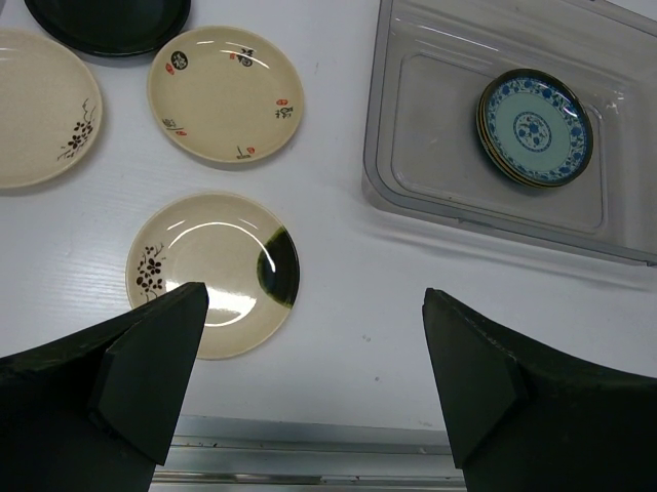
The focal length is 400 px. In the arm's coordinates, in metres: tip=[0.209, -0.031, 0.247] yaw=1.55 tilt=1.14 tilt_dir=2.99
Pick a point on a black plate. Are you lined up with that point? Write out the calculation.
Black plate: at (101, 28)
Spot straight below the gripper: (254, 326)
Error right in the image ≈ -0.165 m
Error up in the image ≈ 0.282 m
Image right, in the arm's axes = (cos(yaw), sin(yaw)) = (cos(1.55), sin(1.55)) = (0.021, 1.000)
Image up, in the arm's axes = (-sin(yaw), cos(yaw)) = (-1.000, 0.021)
Move = error right × image right + error up × image up = -0.165 × (0.021, 1.000) + 0.282 × (-1.000, 0.021) = (-0.285, -0.159) m
Target = tip + move = (0.209, -0.031) + (-0.285, -0.159) = (-0.076, -0.190) m
Distance to move = √((-0.285)² + (-0.159)²) = 0.326 m
Lined up (within 0.02 m)? 0.326 ≥ 0.02, so no
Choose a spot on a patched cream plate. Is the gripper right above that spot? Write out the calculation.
Patched cream plate: at (51, 103)
Spot straight below the gripper: (254, 326)
Error right in the image ≈ -0.196 m
Error up in the image ≈ 0.197 m
Image right, in the arm's axes = (cos(yaw), sin(yaw)) = (cos(1.55), sin(1.55)) = (0.021, 1.000)
Image up, in the arm's axes = (-sin(yaw), cos(yaw)) = (-1.000, 0.021)
Move = error right × image right + error up × image up = -0.196 × (0.021, 1.000) + 0.197 × (-1.000, 0.021) = (-0.201, -0.192) m
Target = tip + move = (0.209, -0.031) + (-0.201, -0.192) = (0.008, -0.223) m
Distance to move = √((-0.201)² + (-0.192)²) = 0.278 m
Lined up (within 0.02 m)? 0.278 ≥ 0.02, so no
